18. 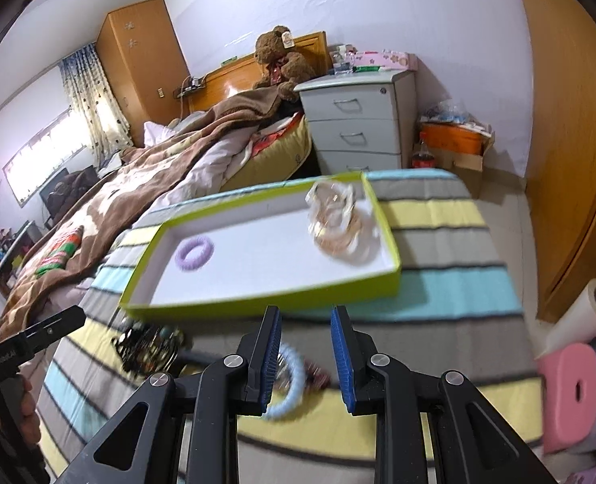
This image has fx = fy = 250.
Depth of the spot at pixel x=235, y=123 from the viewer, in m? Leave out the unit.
0.853

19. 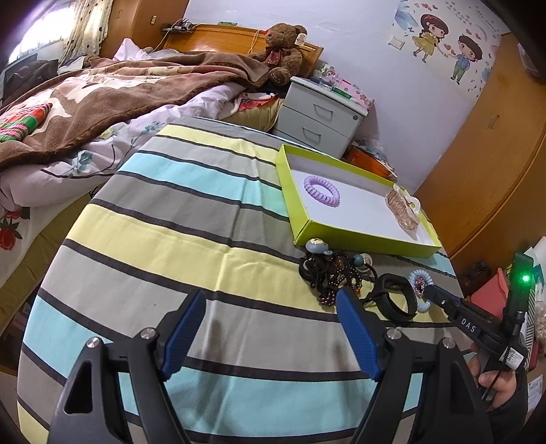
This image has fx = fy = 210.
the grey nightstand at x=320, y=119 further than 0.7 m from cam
Yes.

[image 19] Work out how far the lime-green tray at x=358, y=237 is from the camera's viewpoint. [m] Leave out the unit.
0.202

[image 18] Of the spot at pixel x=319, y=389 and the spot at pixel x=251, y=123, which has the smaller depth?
spot at pixel x=319, y=389

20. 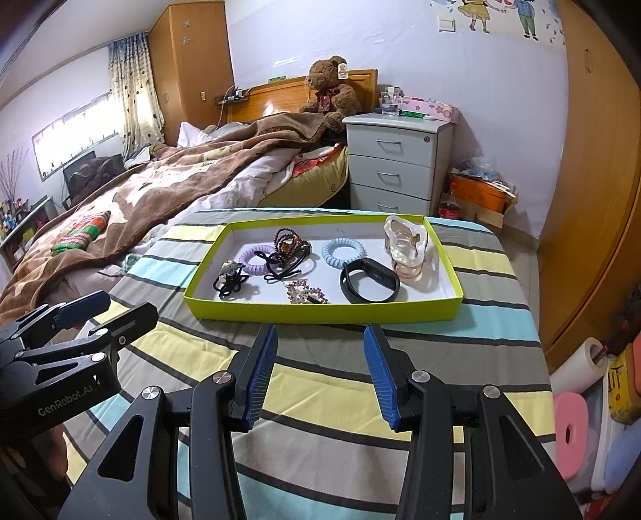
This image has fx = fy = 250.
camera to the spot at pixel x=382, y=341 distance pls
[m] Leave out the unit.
0.101

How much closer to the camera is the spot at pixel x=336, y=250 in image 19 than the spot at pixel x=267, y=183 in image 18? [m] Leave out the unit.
0.696

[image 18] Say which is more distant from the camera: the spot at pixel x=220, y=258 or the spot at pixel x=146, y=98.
spot at pixel x=146, y=98

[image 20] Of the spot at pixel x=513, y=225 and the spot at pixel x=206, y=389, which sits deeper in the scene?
spot at pixel x=513, y=225

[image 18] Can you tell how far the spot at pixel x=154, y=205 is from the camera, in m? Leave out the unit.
0.611

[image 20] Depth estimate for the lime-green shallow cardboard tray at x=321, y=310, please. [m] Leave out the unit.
0.213

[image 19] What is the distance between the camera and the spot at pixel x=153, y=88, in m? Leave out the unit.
0.555

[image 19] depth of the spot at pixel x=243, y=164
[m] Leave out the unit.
0.266

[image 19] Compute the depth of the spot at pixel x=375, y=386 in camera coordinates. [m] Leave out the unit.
0.130

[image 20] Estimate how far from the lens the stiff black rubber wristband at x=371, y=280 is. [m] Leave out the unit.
0.267

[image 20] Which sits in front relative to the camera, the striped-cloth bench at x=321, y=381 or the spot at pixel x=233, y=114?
striped-cloth bench at x=321, y=381

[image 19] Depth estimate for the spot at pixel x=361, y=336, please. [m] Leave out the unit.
0.079

